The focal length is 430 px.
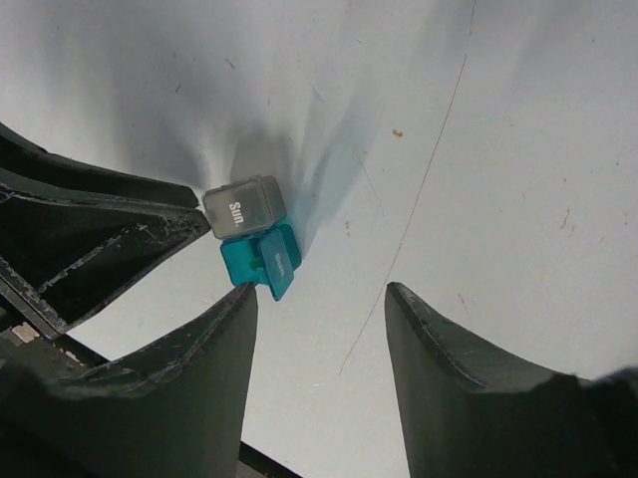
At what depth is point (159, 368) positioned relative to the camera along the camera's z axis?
7.4cm

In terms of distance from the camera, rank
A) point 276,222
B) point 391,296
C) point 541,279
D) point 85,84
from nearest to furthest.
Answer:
point 391,296 → point 541,279 → point 276,222 → point 85,84

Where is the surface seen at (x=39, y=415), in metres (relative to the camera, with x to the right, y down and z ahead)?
(-0.026, 0.016, 0.039)

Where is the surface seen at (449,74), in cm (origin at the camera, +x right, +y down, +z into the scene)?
(6.0, -7.6, 19.7)

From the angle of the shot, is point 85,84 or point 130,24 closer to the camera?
point 130,24

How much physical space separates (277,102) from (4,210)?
0.443ft

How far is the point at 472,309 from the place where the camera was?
0.731ft

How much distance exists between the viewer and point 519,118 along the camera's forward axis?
0.627 feet

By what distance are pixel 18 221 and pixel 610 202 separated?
25.7 centimetres

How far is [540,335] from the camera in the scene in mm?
214

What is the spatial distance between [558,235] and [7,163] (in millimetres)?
265

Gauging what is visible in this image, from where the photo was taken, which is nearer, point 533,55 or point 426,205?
point 533,55

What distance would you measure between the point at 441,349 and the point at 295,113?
17.2 centimetres

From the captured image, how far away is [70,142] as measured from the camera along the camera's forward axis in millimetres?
289

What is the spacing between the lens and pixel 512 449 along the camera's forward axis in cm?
5.5

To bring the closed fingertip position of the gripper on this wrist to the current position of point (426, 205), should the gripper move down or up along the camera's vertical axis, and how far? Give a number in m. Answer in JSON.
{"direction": "up", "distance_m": 0.035}

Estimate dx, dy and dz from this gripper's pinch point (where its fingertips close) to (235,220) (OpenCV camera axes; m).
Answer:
(-0.045, -0.028, 0.082)

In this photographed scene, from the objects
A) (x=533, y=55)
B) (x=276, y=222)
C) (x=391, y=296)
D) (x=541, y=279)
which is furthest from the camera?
(x=276, y=222)

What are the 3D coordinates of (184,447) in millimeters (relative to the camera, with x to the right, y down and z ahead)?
(-22, 34, 69)

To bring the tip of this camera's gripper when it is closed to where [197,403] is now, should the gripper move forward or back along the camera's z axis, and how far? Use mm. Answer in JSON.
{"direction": "back", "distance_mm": 74}

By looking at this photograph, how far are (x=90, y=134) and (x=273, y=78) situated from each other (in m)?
0.139

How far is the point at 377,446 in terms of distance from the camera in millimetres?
269

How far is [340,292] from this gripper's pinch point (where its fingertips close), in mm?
100

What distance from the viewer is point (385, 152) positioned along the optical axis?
0.217 m

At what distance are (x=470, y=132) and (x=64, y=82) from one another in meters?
0.254

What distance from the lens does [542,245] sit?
0.202 meters
